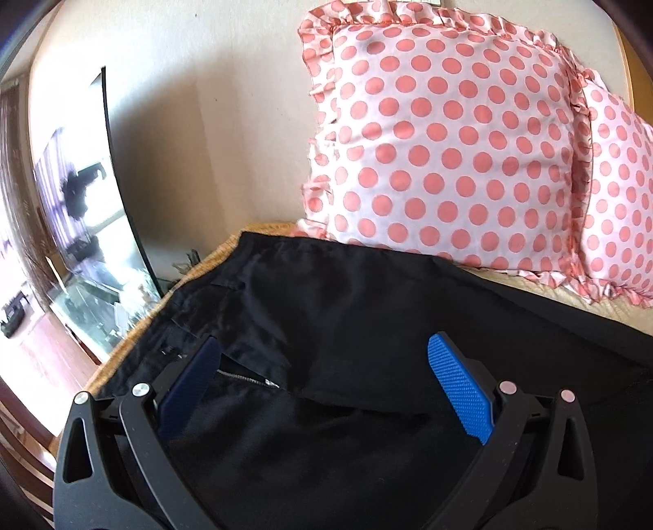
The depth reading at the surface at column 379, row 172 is 0.312 metres.
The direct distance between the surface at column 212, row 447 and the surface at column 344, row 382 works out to 0.125 metres.
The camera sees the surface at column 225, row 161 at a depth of 0.509 metres.
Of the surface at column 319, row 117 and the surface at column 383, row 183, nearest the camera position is the surface at column 383, row 183.
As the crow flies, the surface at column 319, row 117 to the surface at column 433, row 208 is 0.257 metres.
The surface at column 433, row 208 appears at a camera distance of 0.302 metres.
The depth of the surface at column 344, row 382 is 0.194 metres.
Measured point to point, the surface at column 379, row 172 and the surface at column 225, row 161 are 0.378 metres apart.
